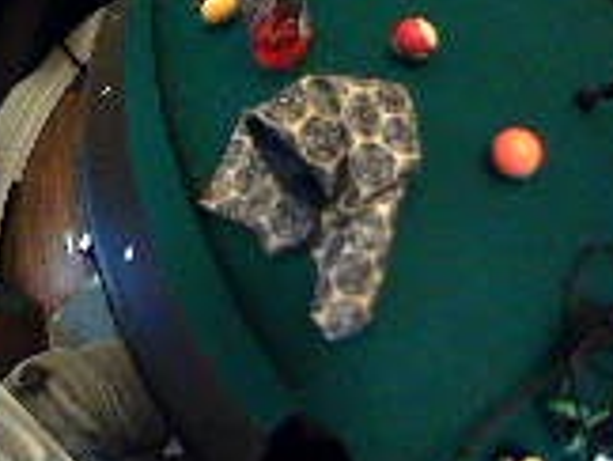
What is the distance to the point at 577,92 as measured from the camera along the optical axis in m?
0.322

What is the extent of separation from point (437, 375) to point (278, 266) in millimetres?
194

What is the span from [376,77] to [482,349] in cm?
34.8

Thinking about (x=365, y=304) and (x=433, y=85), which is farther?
(x=433, y=85)

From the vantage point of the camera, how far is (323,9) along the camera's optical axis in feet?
1.366

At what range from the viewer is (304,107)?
0.244 m

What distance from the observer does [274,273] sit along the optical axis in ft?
1.034

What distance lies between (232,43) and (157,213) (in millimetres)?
283

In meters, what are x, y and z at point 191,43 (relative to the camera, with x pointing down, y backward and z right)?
(-0.307, -0.449, -0.216)

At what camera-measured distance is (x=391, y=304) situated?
287 mm

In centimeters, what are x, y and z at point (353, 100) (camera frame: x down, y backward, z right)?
(-10.9, -24.4, 3.3)

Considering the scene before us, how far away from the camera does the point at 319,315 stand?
0.259 m

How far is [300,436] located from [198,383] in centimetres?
11.7

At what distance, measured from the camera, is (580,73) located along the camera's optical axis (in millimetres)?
334

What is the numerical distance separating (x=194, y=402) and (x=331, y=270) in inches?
8.05

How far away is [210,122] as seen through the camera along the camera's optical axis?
0.385 metres

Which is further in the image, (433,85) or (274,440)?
(433,85)

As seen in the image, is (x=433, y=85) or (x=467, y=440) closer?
(x=467, y=440)

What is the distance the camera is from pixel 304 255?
315 millimetres

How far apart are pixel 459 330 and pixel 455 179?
0.164m

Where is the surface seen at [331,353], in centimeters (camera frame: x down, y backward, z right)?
(11.8, -28.5, 2.0)
